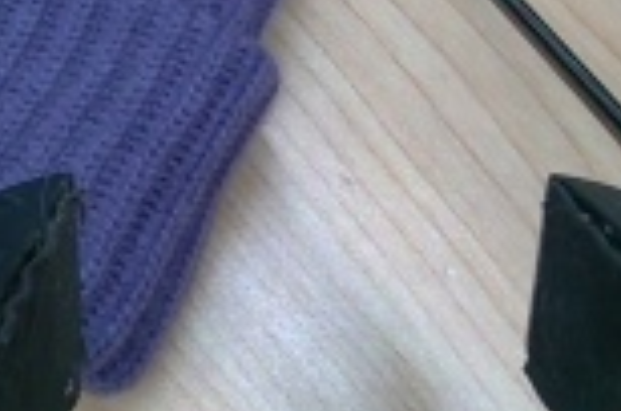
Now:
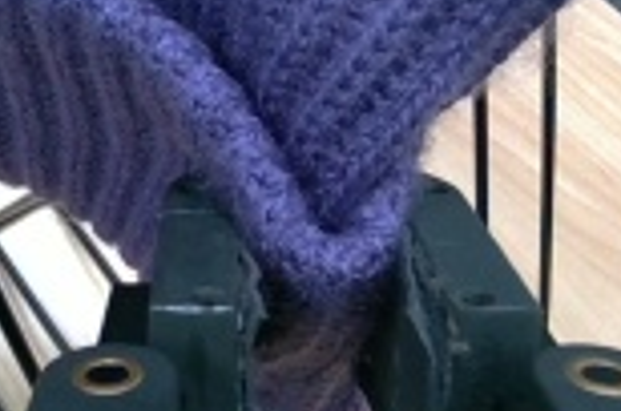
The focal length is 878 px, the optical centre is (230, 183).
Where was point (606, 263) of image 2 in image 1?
out of view
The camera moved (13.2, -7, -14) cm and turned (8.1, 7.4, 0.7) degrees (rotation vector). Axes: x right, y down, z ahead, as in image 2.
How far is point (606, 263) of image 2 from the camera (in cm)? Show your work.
Same point in image 1: out of view, so can't triangulate
Depth by eye: about 36.9 cm
